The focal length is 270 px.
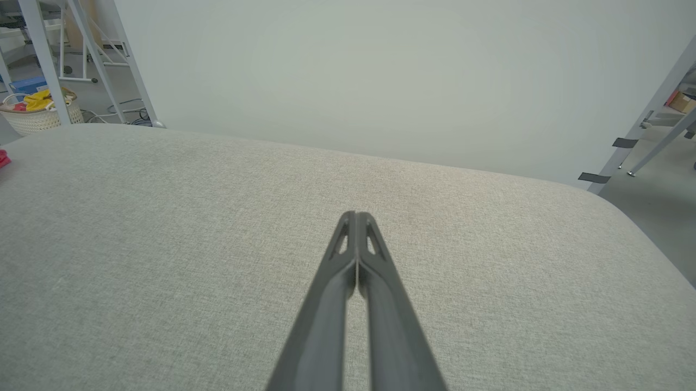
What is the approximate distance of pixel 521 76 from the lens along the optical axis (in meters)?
0.510

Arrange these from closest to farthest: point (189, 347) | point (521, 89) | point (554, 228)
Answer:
point (189, 347) < point (554, 228) < point (521, 89)

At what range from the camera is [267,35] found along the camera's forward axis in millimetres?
566

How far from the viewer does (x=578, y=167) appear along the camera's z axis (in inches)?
23.27

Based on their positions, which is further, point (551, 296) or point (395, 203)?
point (395, 203)

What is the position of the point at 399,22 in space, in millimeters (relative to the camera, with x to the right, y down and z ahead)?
(100, -329, 502)

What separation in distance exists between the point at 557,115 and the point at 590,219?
28.5 centimetres

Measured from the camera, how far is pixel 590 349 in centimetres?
21.1

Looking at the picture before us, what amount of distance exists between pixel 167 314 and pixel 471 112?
61.2 cm

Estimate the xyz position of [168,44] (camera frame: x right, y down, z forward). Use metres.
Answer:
(-0.431, -0.363, 0.625)

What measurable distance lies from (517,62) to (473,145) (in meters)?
0.184

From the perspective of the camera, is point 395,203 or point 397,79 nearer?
point 395,203

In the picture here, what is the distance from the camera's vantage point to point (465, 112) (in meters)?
0.574

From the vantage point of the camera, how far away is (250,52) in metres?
0.596

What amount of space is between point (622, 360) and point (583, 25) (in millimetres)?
526

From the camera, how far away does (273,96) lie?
2.132 ft

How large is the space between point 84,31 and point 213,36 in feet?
3.237

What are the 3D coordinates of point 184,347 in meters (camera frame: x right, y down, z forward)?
(-0.122, 0.115, 0.195)

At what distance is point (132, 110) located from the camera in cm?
140.5

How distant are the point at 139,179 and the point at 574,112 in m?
0.771

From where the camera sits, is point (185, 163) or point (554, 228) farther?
point (185, 163)

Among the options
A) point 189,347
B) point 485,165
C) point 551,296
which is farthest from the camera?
point 485,165

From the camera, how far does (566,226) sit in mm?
333
